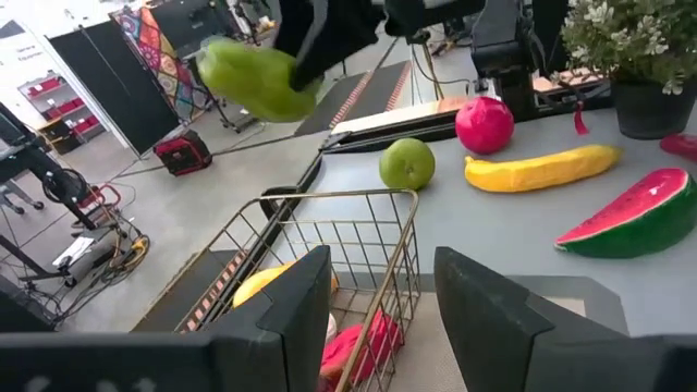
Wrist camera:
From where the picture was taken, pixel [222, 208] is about 269.2 cm away.
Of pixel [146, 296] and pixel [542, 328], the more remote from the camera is pixel [146, 296].
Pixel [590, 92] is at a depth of 51.8 cm.
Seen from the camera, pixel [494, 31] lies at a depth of 49.5 cm.
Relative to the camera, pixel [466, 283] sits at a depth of 8.1 cm.
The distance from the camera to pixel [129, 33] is 420.7 cm.
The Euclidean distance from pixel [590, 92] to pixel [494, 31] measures 17.2 cm.
